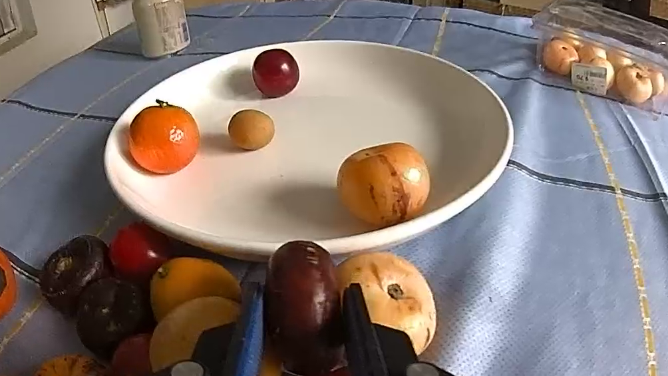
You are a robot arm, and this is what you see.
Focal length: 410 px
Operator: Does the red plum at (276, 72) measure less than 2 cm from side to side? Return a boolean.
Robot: False
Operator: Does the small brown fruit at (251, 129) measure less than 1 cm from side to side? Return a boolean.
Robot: False
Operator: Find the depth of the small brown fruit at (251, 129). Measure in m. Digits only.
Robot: 0.255
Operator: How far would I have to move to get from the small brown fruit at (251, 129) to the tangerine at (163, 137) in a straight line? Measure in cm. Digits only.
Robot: 5.6
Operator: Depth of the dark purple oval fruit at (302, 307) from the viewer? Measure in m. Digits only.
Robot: 0.108
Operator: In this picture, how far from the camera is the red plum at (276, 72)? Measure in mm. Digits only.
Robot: 312
